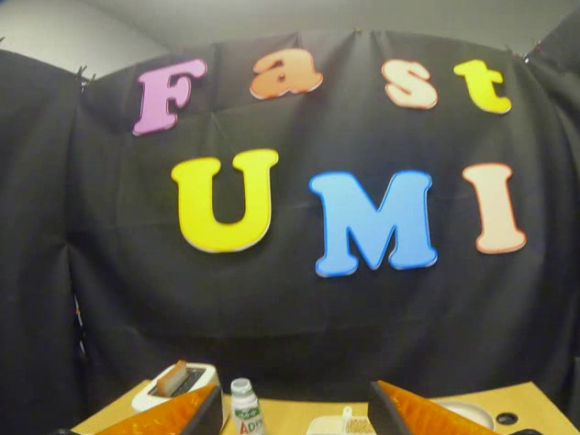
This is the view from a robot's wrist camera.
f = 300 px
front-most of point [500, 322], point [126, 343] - point [500, 322]
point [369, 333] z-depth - 704 mm
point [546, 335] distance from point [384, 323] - 547 mm
